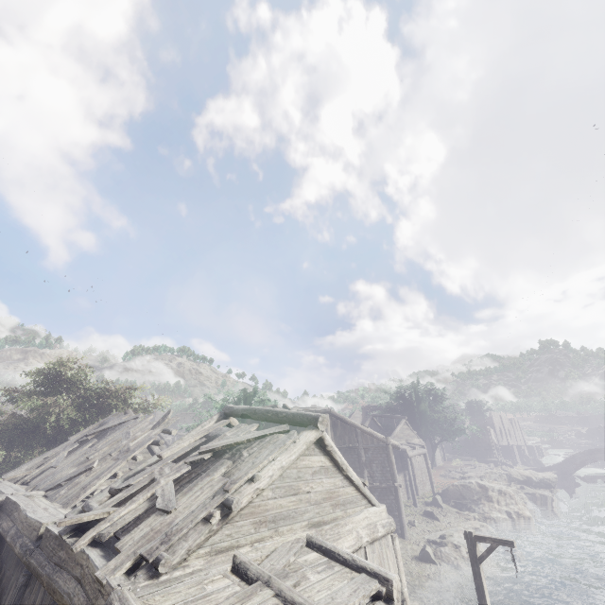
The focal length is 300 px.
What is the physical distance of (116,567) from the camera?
16.5ft

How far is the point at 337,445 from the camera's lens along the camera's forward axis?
84.6 ft

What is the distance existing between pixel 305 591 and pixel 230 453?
3476mm

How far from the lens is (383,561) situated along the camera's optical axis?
970 cm

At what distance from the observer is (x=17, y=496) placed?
9992 millimetres

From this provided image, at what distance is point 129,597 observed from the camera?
4.46m

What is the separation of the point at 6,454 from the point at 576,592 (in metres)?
34.0

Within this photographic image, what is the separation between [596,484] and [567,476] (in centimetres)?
362

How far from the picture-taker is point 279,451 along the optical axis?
7523 millimetres

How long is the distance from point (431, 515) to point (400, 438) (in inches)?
376

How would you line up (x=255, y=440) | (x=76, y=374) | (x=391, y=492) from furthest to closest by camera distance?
(x=391, y=492) → (x=76, y=374) → (x=255, y=440)

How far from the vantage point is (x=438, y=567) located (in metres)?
19.6

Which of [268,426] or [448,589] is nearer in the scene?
[448,589]

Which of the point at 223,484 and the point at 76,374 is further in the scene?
the point at 76,374

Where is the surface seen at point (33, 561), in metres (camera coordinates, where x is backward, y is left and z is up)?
(-6.76, 6.01, -5.78)

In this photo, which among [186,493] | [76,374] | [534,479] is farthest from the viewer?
[534,479]

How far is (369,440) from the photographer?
25.9 m

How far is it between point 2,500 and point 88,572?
7.91 m

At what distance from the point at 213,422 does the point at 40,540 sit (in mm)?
5153

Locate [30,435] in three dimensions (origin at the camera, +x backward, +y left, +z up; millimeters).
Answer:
(-18875, 16958, -8287)

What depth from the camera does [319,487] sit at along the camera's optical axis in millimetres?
8453

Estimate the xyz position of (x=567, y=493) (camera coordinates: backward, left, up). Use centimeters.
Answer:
(-3906, -3424, -2472)
